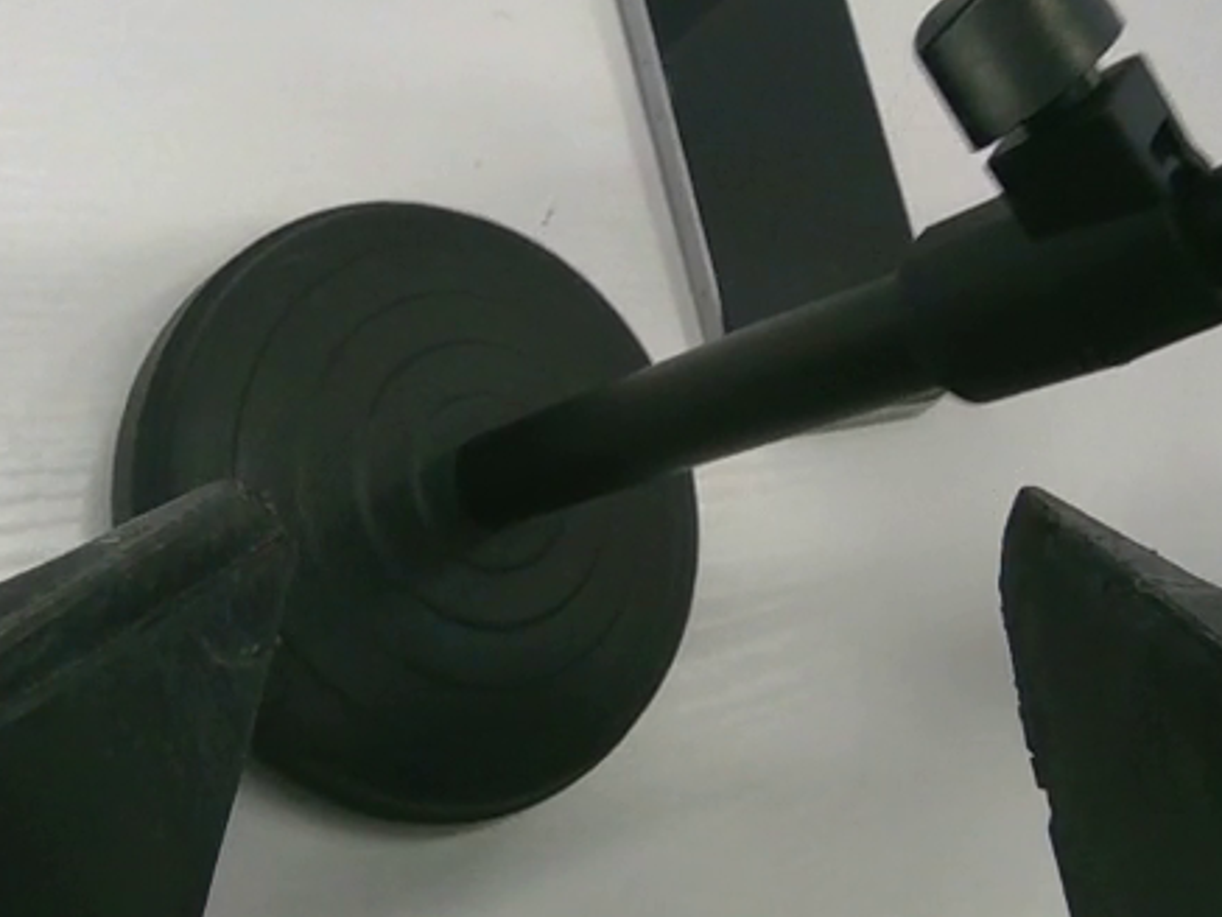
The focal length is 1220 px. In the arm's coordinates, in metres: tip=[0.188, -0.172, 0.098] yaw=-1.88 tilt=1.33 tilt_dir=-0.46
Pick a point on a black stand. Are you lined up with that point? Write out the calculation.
Black stand: pixel (398, 370)
Spot straight below the gripper: (428, 600)
Gap right in the picture ≈ -0.009 m
Gap up in the picture ≈ 0.039 m
Picture right, in the arm's axes = (cos(yaw), sin(yaw)) = (cos(-1.88), sin(-1.88)) = (-0.304, -0.953)
Picture up, in the arm's axes = (-sin(yaw), cos(yaw)) = (0.953, -0.304)
Move = gap right × picture right + gap up × picture up = -0.009 × (-0.304, -0.953) + 0.039 × (0.953, -0.304) = (0.040, -0.003) m
Goal = tip + move = (0.188, -0.172) + (0.040, -0.003) = (0.228, -0.175) m
Distance to move = √(0.040² + (-0.003)²) = 0.040 m
Lined up (within 0.02 m)? 0.040 ≥ 0.02, so no
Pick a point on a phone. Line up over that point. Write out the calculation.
Phone: pixel (784, 194)
Spot straight below the gripper: (428, 600)
Gap right in the picture ≈ 0.087 m
Gap up in the picture ≈ 0.113 m
Picture right, in the arm's axes = (cos(yaw), sin(yaw)) = (cos(-1.88), sin(-1.88)) = (-0.304, -0.953)
Picture up, in the arm's axes = (-sin(yaw), cos(yaw)) = (0.953, -0.304)
Move = gap right × picture right + gap up × picture up = 0.087 × (-0.304, -0.953) + 0.113 × (0.953, -0.304) = (0.081, -0.117) m
Goal = tip + move = (0.188, -0.172) + (0.081, -0.117) = (0.269, -0.289) m
Distance to move = √(0.081² + (-0.117)²) = 0.142 m
Lined up before the move (within 0.02 m)? 0.142 ≥ 0.02, so no
